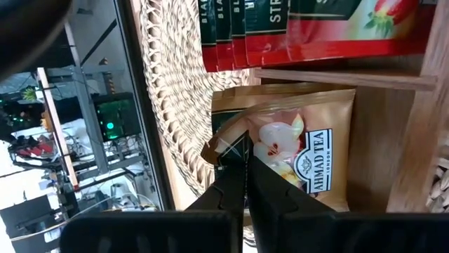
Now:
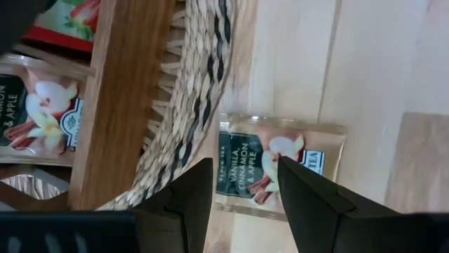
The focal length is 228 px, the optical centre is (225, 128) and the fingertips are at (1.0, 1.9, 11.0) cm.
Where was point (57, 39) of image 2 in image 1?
[353, 50]
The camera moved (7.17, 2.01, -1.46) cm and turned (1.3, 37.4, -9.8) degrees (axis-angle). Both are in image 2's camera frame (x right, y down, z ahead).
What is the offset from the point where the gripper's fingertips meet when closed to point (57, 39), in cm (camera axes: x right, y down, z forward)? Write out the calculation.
Match in image 1: (353, 50)
Lens distortion: small
With the camera's turn undone = (353, 50) rotated by (-1.3, -37.4, 9.8) degrees = (202, 73)
Parallax in x = 202 - 57 = 145 px
Pixels from centre = 202 - 225 = -23 px
Depth = (focal length · move right - pixels from centre · move ahead) / parallax = (228 · 7.17 - (-23) · (-1.46)) / 145 = (1634.76 - 33.58) / 145 = 1601.18 / 145 = 11.0 cm
Right of the camera = (x - centre x) · depth / focal length = (57 - 225) · 11.0 / 228 = -8.1 cm
Down from the camera = (y - centre y) · depth / focal length = (39 - 128) · 11.0 / 228 = -4.3 cm
From the fingertips = (right, down, depth) - fingertips = (-8.1, -4.3, 11.0) - (1.0, 1.9, 11.0) = (-9.1, -6.2, 0.0) cm
Between the fingers? no
